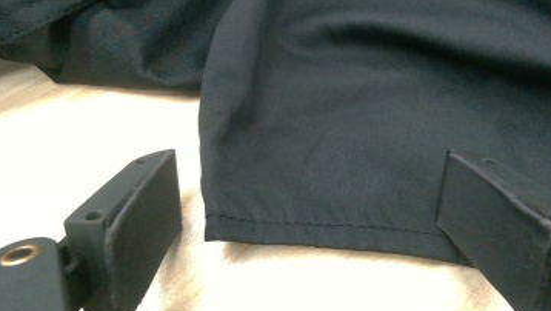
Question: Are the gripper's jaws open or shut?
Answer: The gripper's jaws are open.

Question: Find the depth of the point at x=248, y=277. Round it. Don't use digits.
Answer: Four inches.

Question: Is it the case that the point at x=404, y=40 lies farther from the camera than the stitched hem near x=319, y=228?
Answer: Yep.

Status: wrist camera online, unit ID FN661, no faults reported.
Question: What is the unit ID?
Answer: The unit ID is FN661.

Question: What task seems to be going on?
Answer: The robot seems to be handling a piece of dark cloth, perhaps to fold or straighten it.

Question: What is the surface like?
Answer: It is a pale, cream or beige surface that is brightly lit.

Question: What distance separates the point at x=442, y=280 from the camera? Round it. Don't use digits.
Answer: Three inches.

